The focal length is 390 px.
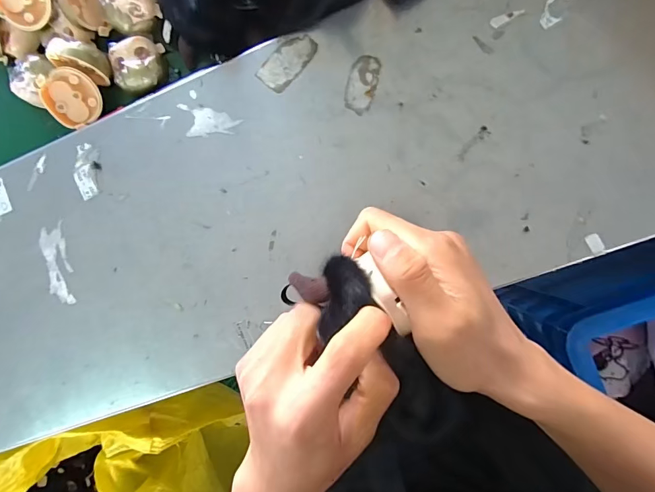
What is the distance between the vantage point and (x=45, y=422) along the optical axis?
332 millimetres

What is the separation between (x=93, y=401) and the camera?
0.328m

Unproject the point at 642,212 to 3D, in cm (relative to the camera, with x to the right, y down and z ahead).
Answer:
(21.6, -2.3, 28.7)

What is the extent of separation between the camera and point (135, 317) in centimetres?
32.5

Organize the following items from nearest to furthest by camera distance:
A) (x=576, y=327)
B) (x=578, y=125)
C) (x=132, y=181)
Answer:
(x=578, y=125) → (x=132, y=181) → (x=576, y=327)

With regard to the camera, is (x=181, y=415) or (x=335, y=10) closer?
(x=335, y=10)

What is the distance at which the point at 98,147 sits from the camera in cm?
32.9

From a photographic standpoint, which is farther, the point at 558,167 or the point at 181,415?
the point at 181,415

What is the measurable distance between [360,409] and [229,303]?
14.6 cm

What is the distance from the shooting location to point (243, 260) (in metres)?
0.314

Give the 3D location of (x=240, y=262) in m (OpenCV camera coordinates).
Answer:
(-0.071, 0.014, 0.315)

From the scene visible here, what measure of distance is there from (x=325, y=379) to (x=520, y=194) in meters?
0.203

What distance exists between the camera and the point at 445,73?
0.297m

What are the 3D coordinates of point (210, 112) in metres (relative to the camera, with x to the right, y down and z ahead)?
(-0.096, -0.108, 0.315)

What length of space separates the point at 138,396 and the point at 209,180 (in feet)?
0.631

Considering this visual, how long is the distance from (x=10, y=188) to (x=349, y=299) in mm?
329

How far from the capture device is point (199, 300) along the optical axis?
0.319 metres

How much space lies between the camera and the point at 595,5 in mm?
288

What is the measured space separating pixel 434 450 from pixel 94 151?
1.317ft

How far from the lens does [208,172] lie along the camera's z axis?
0.317 meters

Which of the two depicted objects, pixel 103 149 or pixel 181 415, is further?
pixel 181 415

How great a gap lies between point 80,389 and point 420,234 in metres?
0.313

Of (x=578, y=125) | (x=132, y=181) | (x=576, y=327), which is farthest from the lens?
(x=576, y=327)
